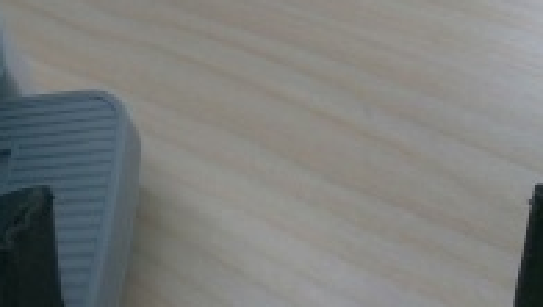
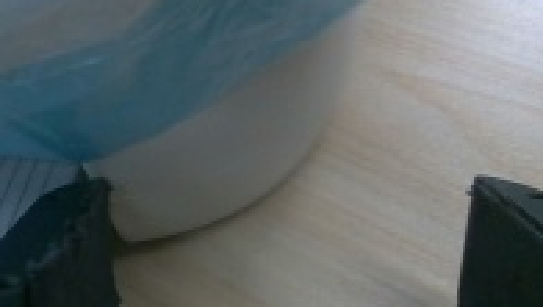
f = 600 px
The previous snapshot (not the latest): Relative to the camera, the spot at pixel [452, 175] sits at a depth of 15.2 centimetres.
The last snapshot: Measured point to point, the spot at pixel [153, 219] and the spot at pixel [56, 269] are 4.4 centimetres apart.
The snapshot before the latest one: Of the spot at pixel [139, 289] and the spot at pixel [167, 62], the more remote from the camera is the spot at pixel [167, 62].
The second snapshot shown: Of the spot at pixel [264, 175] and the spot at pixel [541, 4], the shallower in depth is the spot at pixel [264, 175].
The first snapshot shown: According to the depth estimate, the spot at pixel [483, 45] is 17.6 centimetres from the camera.
